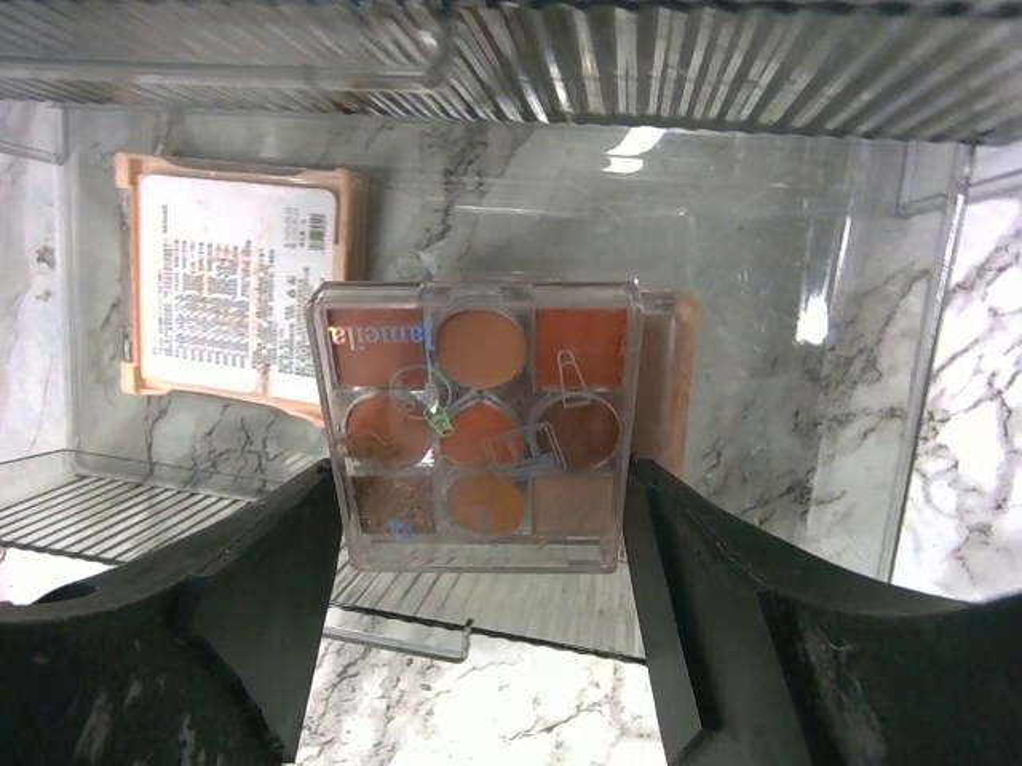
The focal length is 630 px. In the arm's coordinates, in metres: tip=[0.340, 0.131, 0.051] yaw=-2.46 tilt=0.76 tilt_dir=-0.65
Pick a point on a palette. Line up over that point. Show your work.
Palette: pixel (481, 399)
Where the gripper would land: (491, 469)
Error right in the picture ≈ 0.000 m
Error up in the picture ≈ 0.018 m
Picture right, in the arm's axes = (cos(yaw), sin(yaw)) = (cos(-2.46), sin(-2.46)) = (-0.777, -0.630)
Picture up, in the arm's axes = (-sin(yaw), cos(yaw)) = (0.630, -0.777)
Move = error right · picture right + error up · picture up = 0.000 · (-0.777, -0.630) + 0.018 · (0.630, -0.777) = (0.011, -0.014) m
New position = tip + move = (0.340, 0.131) + (0.011, -0.014) = (0.351, 0.117) m
Distance to move = √(0.011² + (-0.014)²) = 0.018 m
Lined up already (within 0.02 m)? 0.018 < 0.02, so yes
